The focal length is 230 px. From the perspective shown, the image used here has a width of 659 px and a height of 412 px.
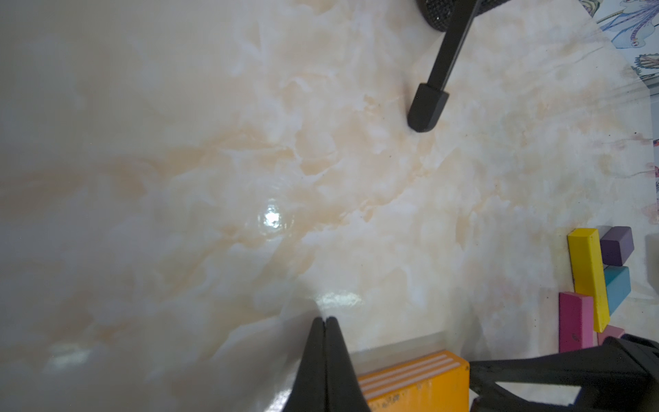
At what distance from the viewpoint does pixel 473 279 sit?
0.500 ft

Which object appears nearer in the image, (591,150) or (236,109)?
(236,109)

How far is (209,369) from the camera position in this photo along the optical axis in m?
0.078

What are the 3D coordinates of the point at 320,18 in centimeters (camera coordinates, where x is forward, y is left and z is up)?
(10.5, 0.3, 7.8)

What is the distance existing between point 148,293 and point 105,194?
30mm

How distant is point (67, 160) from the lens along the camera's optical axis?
64mm

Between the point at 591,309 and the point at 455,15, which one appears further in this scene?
the point at 591,309

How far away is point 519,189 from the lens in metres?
0.188

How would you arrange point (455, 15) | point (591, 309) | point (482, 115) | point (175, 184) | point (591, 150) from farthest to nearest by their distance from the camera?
point (591, 150), point (591, 309), point (482, 115), point (455, 15), point (175, 184)

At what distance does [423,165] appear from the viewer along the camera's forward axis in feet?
0.440

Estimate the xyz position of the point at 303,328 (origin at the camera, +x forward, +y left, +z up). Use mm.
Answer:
(95, 10, -49)

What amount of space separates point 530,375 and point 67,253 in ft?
0.686

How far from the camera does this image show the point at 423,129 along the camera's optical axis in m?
0.122

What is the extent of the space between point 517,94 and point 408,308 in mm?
193

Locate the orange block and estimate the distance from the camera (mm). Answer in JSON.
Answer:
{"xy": [413, 381], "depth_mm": 107}

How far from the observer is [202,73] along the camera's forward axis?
0.081m

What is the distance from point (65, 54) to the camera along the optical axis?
0.213 feet

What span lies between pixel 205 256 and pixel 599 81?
49.3 cm
